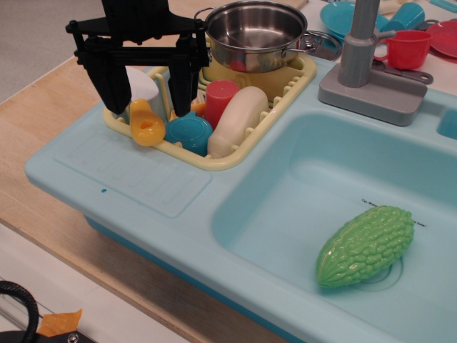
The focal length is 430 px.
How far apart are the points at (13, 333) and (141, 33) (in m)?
0.207
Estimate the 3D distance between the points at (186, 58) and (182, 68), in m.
0.008
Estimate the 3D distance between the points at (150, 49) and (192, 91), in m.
0.045
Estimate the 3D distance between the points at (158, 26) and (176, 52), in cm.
2.1
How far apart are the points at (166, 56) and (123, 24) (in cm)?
3.4
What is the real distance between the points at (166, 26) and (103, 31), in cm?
4.3
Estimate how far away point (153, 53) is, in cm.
30.2
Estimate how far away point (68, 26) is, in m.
0.306
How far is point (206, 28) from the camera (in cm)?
28.5
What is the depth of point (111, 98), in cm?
32.6
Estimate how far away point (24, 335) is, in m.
0.268
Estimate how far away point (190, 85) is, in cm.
30.4
